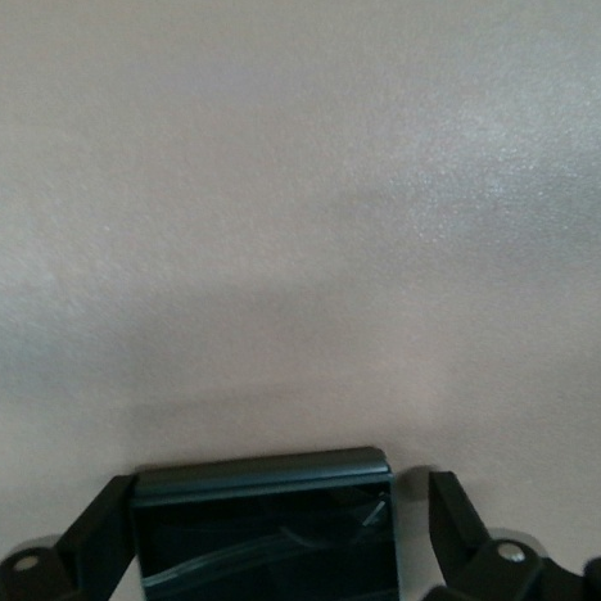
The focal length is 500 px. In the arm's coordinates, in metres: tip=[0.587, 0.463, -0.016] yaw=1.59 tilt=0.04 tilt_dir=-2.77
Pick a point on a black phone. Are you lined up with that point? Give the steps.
Black phone: at (265, 532)
Spot straight below the gripper: (284, 483)
Offset right in the picture ≈ -0.004 m
Offset up in the picture ≈ -0.002 m
Picture right, in the arm's axes = (cos(yaw), sin(yaw)) = (cos(1.59), sin(1.59)) = (-0.019, 1.000)
Picture up, in the arm's axes = (-sin(yaw), cos(yaw)) = (-1.000, -0.019)
Move = offset right · picture right + offset up · picture up = -0.004 · (-0.019, 1.000) + (-0.002) · (-1.000, -0.019) = (0.002, -0.004) m
New position = tip + move = (0.587, 0.463) + (0.002, -0.004) = (0.589, 0.459) m
Length of the move = √(0.002² + (-0.004)²) = 0.004 m
Lined up (within 0.02 m)? 0.004 < 0.02, so yes
